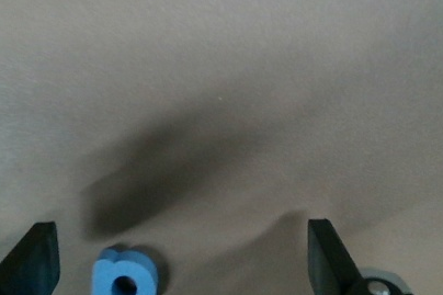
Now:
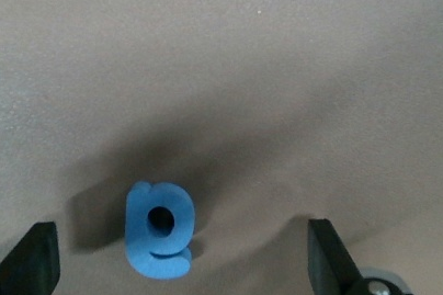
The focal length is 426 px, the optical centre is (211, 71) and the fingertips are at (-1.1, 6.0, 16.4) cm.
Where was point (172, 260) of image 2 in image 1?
out of view
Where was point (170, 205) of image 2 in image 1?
[134, 274]
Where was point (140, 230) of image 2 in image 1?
out of view
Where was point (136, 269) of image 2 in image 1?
out of view
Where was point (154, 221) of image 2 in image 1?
[119, 287]
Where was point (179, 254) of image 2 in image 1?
out of view
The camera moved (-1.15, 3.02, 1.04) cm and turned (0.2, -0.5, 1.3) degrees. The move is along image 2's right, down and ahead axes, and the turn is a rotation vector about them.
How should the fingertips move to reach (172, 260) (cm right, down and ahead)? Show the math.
In image 1: out of view, so can't triangulate
Estimated depth ≈ 14.7 cm
Right of the camera = (x − centre x) × depth / focal length = (172 − 211) × 14.7 / 426 = -1.3 cm
Down from the camera = (y − centre y) × depth / focal length = (260 − 71) × 14.7 / 426 = 6.5 cm
Offset = (right, down, depth) − fingertips = (-1.3, 6.5, 14.7) − (-1.1, 6.0, 16.4) = (-0.2, 0.5, -1.7) cm
Between the fingers? yes
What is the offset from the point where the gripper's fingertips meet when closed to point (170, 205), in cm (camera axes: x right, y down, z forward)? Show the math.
In image 1: (134, 274)
Lens distortion: small
Corrected for the turn = (134, 274) rotated by (-0.2, 0.5, -1.3) degrees = (142, 277)
Parallax in y = 277 − 205 = 72 px
Pixels from centre = 277 − 71 = 206 px
Depth = (focal length × move down − pixels from centre × move ahead) / parallax = (426 × 3.02 − 206 × 1.04) / 72 = (1286.52 − 214.24) / 72 = 1072.28 / 72 = 14.9 cm
Right of the camera = (x − centre x) × depth / focal length = (170 − 211) × 14.9 / 426 = -1.4 cm
Down from the camera = (y − centre y) × depth / focal length = (205 − 71) × 14.9 / 426 = 4.7 cm
Offset = (right, down, depth) − fingertips = (-1.4, 4.7, 14.9) − (-1.1, 6.0, 16.4) = (-0.3, -1.3, -1.5) cm
Between the fingers? maybe
